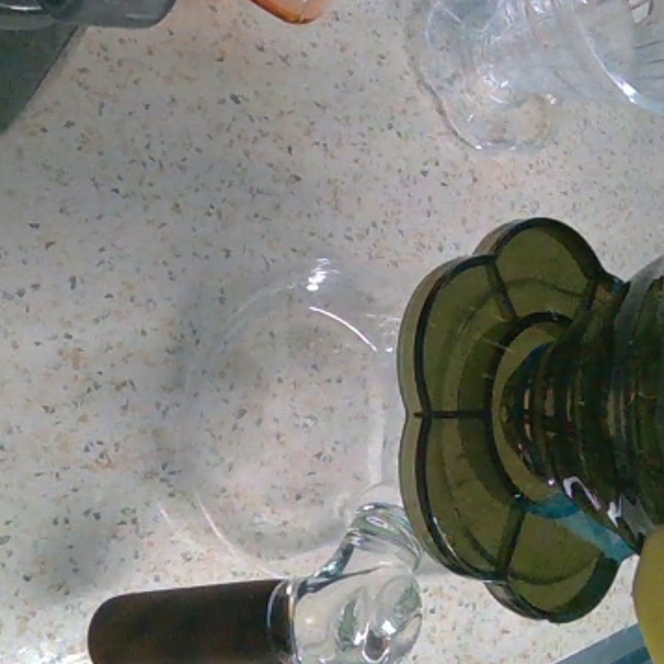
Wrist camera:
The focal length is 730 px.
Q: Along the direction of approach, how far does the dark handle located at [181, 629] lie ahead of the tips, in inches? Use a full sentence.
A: Along where the gripper points, the separation between its tips and the dark handle located at [181, 629] is 2.0 inches.
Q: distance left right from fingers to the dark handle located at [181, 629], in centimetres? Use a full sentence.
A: The lateral move that lines the hand up with the dark handle located at [181, 629] is 2.2 centimetres to the left.
